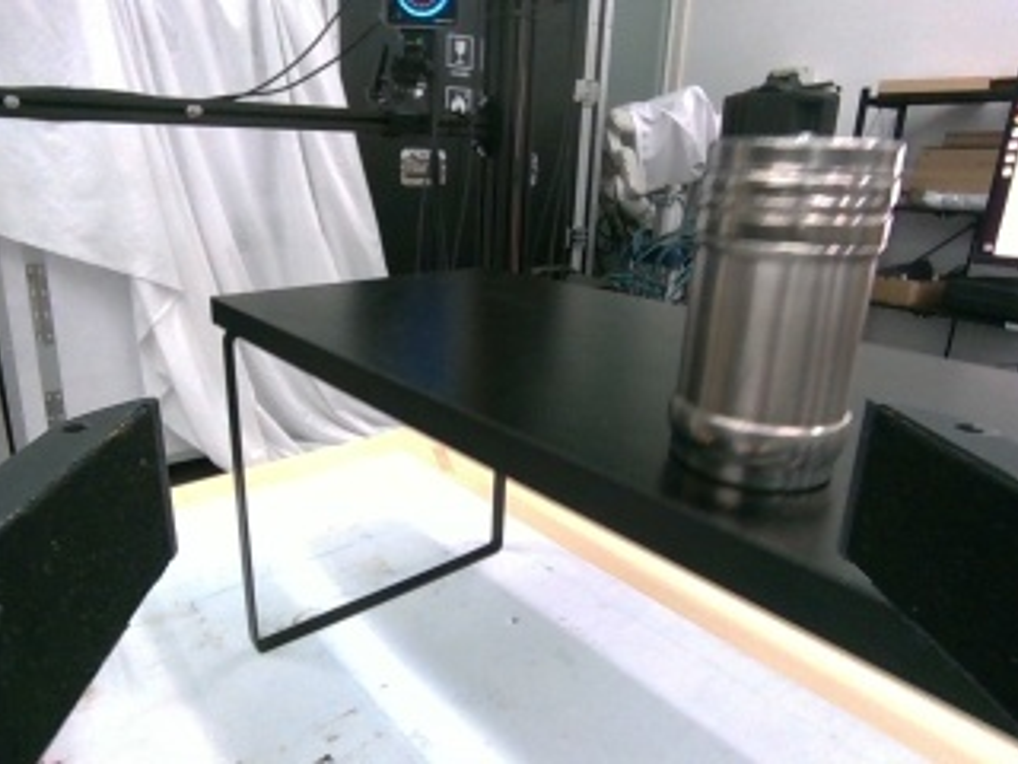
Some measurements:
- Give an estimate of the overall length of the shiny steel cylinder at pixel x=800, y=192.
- 0.076 m.
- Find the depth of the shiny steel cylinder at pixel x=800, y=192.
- 0.142 m.
